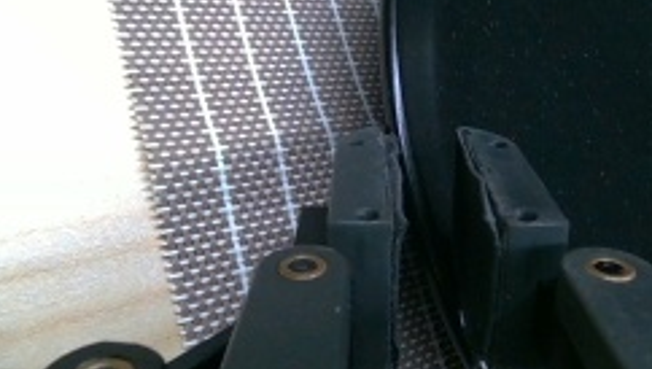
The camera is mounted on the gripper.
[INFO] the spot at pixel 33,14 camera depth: 10 cm
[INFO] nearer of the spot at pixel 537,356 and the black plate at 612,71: the spot at pixel 537,356
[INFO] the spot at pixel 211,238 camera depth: 11 cm
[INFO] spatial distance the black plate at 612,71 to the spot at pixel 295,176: 12 cm
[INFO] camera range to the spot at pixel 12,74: 10 cm
